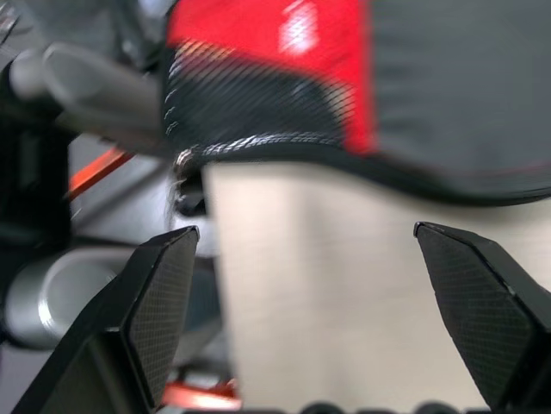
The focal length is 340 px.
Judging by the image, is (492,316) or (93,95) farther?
(93,95)

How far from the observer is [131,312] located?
6.1cm

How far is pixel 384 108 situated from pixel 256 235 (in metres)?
0.103

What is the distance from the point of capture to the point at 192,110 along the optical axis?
0.644 feet

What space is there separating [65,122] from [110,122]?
0.178 ft

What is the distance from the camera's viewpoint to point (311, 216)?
0.645 ft

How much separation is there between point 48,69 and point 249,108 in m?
0.304

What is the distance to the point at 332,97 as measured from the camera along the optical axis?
0.196 metres

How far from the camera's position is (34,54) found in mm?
385

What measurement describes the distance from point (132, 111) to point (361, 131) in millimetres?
367

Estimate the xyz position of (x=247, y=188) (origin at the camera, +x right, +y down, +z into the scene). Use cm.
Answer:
(-1.4, -1.1, 20.1)

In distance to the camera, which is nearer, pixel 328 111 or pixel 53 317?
pixel 328 111

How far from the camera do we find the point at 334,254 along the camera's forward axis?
0.621 feet

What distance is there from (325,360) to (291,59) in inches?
6.64

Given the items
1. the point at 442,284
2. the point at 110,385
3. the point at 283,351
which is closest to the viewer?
the point at 110,385

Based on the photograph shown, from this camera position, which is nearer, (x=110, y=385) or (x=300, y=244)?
(x=110, y=385)

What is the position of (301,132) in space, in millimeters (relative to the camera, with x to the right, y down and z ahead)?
(17, -42, 191)

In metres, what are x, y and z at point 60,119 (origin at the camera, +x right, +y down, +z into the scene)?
(-0.267, -0.111, 0.427)

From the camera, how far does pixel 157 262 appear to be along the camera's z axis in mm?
74

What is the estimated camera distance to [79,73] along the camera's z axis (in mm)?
388

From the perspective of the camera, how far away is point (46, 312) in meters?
0.307

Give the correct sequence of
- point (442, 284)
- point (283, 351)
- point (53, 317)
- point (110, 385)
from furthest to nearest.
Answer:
point (53, 317)
point (283, 351)
point (442, 284)
point (110, 385)

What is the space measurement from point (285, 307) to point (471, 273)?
118 millimetres
